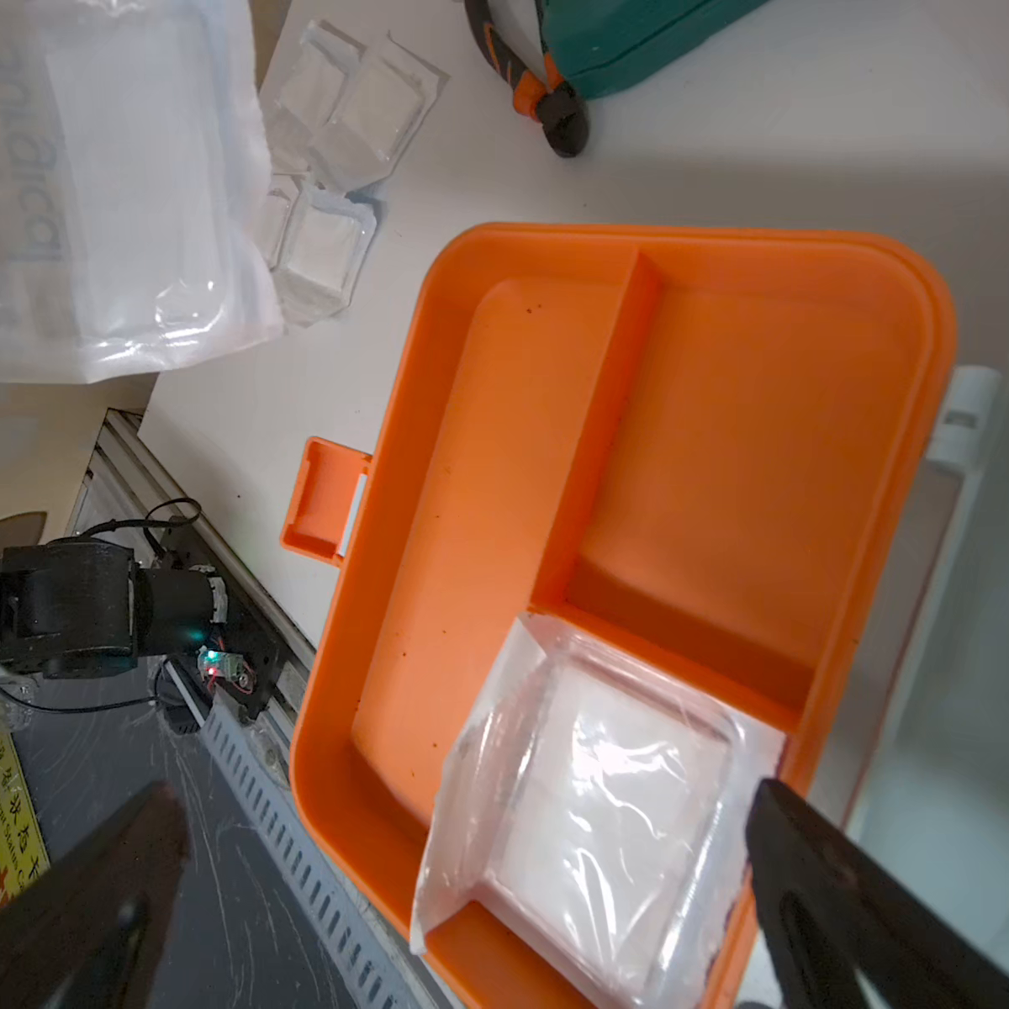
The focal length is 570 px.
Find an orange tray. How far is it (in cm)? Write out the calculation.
Location: (668, 397)
Opposite edges: (340, 577), (873, 589)
Span in pixels = sqrt((873 - 340)^2 + (589 - 577)^2) = 533 px
Actual span ≈ 16.7 cm
Distance from the camera = focal length * actual span / span in pixels = 570 * 16.7 / 533 = 17.9 cm
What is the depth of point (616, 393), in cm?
18.1
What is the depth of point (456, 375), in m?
0.23
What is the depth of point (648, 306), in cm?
17.9
